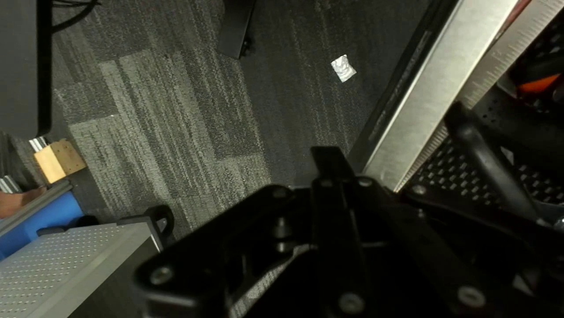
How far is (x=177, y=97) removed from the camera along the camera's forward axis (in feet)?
3.518

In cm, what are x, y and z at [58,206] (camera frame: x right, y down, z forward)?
(-97.4, 22.1, 138.4)

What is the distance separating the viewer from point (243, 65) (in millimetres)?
988

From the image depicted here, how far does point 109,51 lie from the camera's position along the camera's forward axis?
107.1 centimetres

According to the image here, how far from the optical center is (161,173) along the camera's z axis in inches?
47.56

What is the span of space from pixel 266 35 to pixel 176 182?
0.629 m

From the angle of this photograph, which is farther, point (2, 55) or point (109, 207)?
point (109, 207)

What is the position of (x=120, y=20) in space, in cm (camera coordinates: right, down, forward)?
(-52.5, -42.7, 102.5)

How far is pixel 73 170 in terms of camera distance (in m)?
1.274

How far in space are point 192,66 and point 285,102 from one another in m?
0.320

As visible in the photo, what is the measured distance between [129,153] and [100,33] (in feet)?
1.384

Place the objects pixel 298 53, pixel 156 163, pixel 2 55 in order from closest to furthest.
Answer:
1. pixel 2 55
2. pixel 298 53
3. pixel 156 163

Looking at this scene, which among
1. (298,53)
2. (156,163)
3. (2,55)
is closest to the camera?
(2,55)

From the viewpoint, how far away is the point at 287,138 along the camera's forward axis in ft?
3.417

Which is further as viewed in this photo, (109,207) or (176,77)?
(109,207)

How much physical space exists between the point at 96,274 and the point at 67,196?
0.488 meters

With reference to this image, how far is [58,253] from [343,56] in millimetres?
1243

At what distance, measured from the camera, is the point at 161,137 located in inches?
45.11

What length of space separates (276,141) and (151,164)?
0.499 meters

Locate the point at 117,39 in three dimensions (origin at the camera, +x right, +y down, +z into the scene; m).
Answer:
(-0.546, -0.378, 1.048)

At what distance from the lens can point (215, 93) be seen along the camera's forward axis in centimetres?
103.9

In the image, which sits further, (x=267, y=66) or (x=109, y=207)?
(x=109, y=207)

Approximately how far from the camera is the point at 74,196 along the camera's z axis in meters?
1.385
